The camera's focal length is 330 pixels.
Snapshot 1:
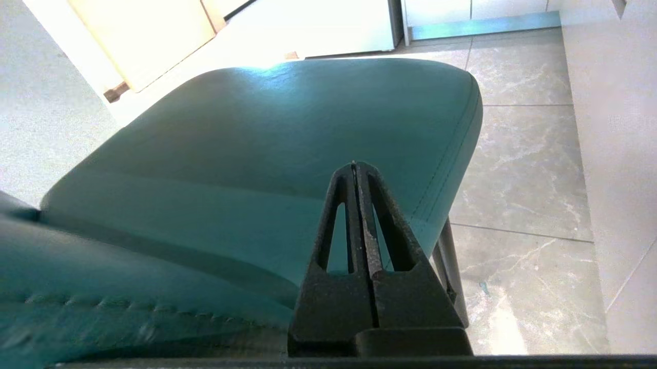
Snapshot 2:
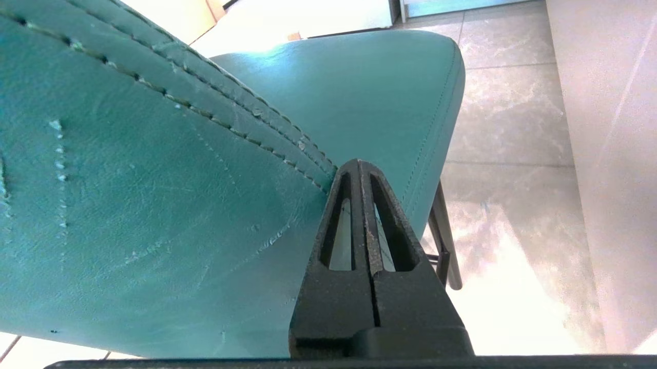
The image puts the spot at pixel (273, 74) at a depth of 40 centimeters.
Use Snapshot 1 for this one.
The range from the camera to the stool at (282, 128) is 30 centimeters.
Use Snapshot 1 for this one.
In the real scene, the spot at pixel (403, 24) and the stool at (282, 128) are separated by 172 centimeters, point to point.
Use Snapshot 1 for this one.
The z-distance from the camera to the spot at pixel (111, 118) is 116 centimeters.
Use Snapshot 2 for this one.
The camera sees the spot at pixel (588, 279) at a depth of 71 centimeters.
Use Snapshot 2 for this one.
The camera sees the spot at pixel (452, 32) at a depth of 167 centimeters.
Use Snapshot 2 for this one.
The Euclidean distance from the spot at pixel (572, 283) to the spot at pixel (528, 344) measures 18 centimeters.
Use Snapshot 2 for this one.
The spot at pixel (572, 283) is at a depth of 71 centimeters.
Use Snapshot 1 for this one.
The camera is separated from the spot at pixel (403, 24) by 176 centimeters.
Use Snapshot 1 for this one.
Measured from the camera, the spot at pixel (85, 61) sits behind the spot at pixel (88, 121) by 86 centimeters.
